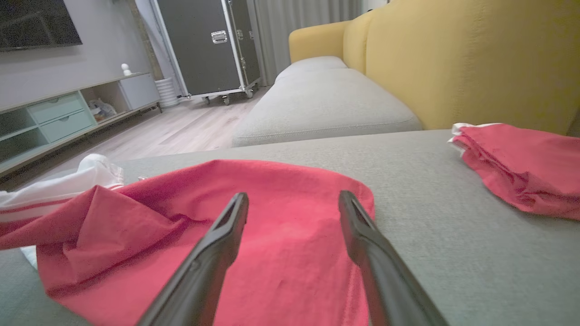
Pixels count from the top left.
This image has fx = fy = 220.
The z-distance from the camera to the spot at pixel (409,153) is 13.1 inches.
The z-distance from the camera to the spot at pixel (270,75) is 135.2 inches.
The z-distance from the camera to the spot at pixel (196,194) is 9.0 inches.
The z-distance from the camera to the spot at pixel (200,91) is 101.5 inches.
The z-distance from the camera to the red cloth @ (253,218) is 8.3 inches.
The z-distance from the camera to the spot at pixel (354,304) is 6.1 inches.
